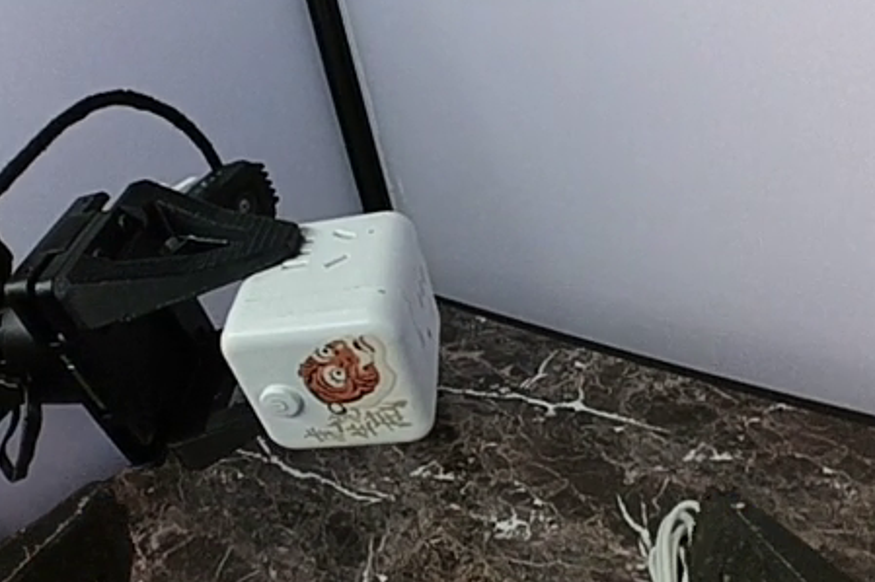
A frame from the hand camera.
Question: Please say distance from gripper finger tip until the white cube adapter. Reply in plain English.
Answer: About 9.3 centimetres.

